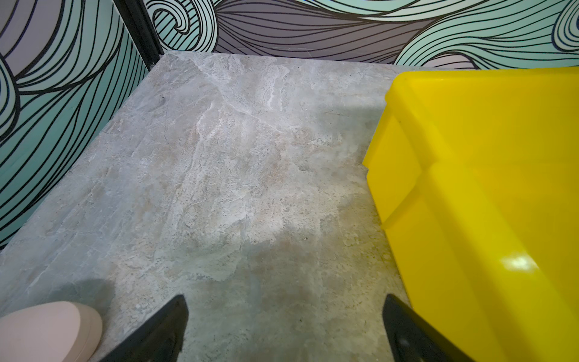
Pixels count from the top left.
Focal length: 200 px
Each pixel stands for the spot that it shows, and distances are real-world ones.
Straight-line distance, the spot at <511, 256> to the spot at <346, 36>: 38.2 centimeters.
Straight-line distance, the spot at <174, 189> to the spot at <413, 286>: 21.8 centimeters.
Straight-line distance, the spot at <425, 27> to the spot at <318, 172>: 32.3 centimeters.
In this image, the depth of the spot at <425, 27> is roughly 33.4 centimeters.
